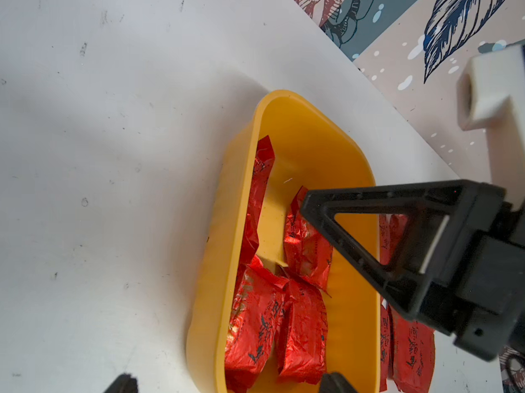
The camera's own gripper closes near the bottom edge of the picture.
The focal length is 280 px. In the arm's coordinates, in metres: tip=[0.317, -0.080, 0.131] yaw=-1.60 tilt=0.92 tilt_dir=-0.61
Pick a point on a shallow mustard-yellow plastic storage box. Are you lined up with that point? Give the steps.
Shallow mustard-yellow plastic storage box: pixel (320, 160)
Going straight down, the gripper lands at: (128, 346)
Offset right in the picture ≈ 0.170 m
Offset up in the picture ≈ 0.160 m
Picture right, in the arm's axes = (cos(yaw), sin(yaw)) = (cos(-1.60), sin(-1.60)) = (-0.029, -1.000)
Picture up, in the arm's axes = (-sin(yaw), cos(yaw)) = (1.000, -0.029)
Move = offset right × picture right + offset up × picture up = 0.170 × (-0.029, -1.000) + 0.160 × (1.000, -0.029) = (0.155, -0.175) m
New position = tip + move = (0.317, -0.080) + (0.155, -0.175) = (0.472, -0.255) m
Length of the move = √(0.155² + (-0.175)²) = 0.234 m
Lined up (within 0.02 m)? 0.234 ≥ 0.02, so no
